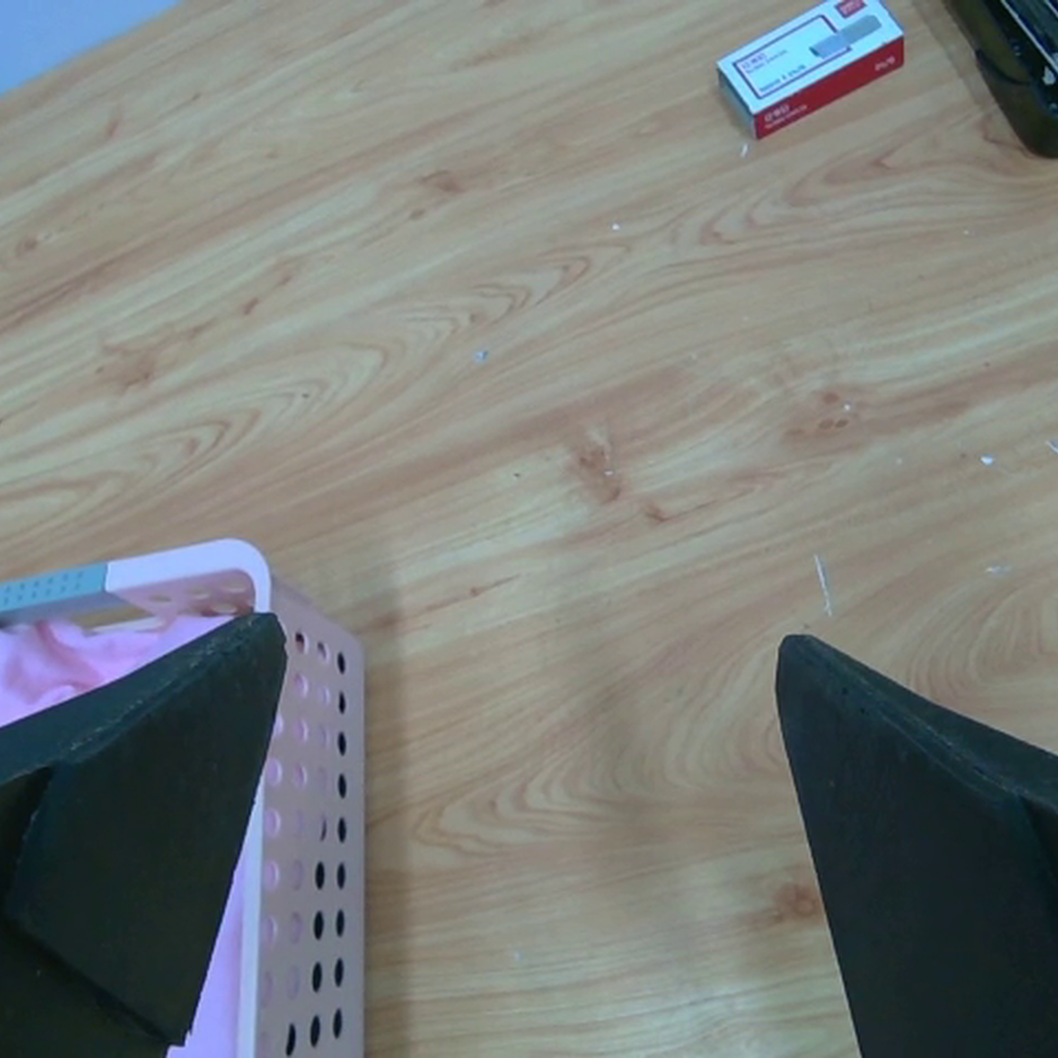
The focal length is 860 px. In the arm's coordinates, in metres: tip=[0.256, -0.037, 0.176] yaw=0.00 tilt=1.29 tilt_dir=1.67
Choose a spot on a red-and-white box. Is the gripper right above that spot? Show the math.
Red-and-white box: pixel (840, 45)
Going straight down, the gripper lands at: (681, 773)
Error right in the image ~ 0.085 m
Error up in the image ~ 0.293 m
Image right, in the arm's axes = (cos(yaw), sin(yaw)) = (cos(0.00), sin(0.00)) = (1.000, 0.000)
Image up, in the arm's axes = (-sin(yaw), cos(yaw)) = (0.000, 1.000)
Move = error right * image right + error up * image up = 0.085 * (1.000, 0.000) + 0.293 * (0.000, 1.000) = (0.085, 0.293) m
Target = tip + move = (0.256, -0.037) + (0.085, 0.293) = (0.341, 0.256) m
Distance to move = sqrt(0.085**2 + 0.293**2) = 0.305 m
Lined up (within 0.02 m)? 0.305 >= 0.02, so no
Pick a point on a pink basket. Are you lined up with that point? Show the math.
Pink basket: pixel (303, 858)
Going straight down, the gripper lands at: (681, 773)
Error right in the image ~ -0.110 m
Error up in the image ~ -0.031 m
Image right, in the arm's axes = (cos(yaw), sin(yaw)) = (cos(0.00), sin(0.00)) = (1.000, 0.000)
Image up, in the arm's axes = (-sin(yaw), cos(yaw)) = (0.000, 1.000)
Move = error right * image right + error up * image up = -0.110 * (1.000, 0.000) + (-0.031) * (0.000, 1.000) = (-0.110, -0.031) m
Target = tip + move = (0.256, -0.037) + (-0.110, -0.031) = (0.146, -0.068) m
Distance to move = sqrt((-0.110)**2 + (-0.031)**2) = 0.114 m
Lined up (within 0.02 m)? 0.114 >= 0.02, so no
